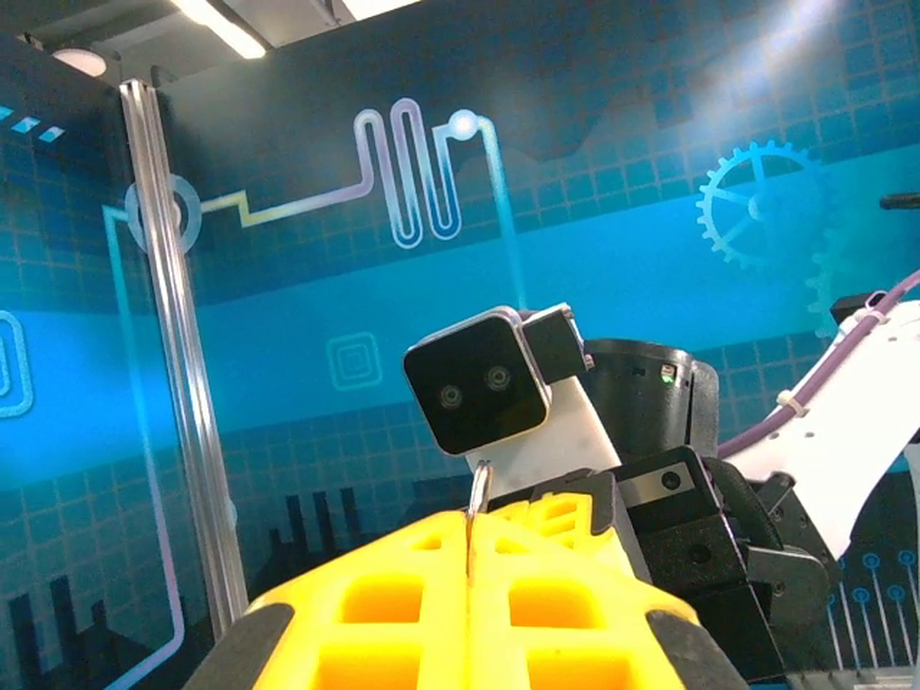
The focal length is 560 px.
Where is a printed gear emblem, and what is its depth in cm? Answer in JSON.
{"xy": [758, 204], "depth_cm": 66.5}
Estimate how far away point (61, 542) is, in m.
0.606
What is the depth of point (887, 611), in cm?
64.0
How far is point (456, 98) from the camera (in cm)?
73.6
